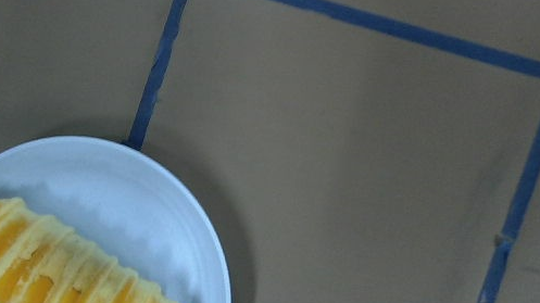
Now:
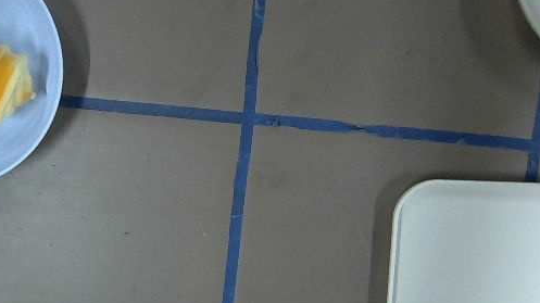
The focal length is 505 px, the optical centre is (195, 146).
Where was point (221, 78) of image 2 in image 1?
out of view
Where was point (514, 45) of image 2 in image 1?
out of view
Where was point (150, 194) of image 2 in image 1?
out of view
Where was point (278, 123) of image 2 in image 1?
out of view
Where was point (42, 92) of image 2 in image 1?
out of view
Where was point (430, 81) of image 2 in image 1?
out of view
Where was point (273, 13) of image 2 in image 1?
out of view
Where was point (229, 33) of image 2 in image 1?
out of view
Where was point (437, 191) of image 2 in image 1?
out of view
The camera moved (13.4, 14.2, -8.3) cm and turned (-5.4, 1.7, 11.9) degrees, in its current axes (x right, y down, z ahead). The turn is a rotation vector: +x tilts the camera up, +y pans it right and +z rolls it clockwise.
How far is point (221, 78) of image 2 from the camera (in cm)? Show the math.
Match in image 1: out of view, so can't triangulate
Estimated depth ≈ 41.8 cm
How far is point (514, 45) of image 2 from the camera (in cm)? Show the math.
Match in image 1: out of view, so can't triangulate
Estimated depth ≈ 40.4 cm
